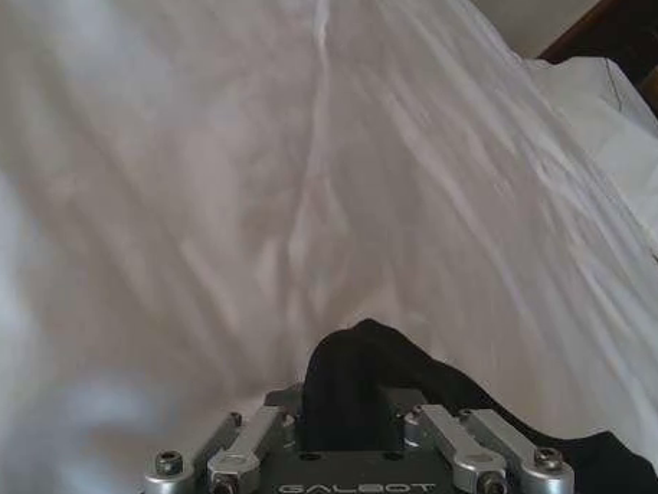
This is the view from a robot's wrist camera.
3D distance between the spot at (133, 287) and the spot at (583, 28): 3632 mm
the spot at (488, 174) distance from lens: 556 mm
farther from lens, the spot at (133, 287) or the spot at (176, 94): the spot at (176, 94)
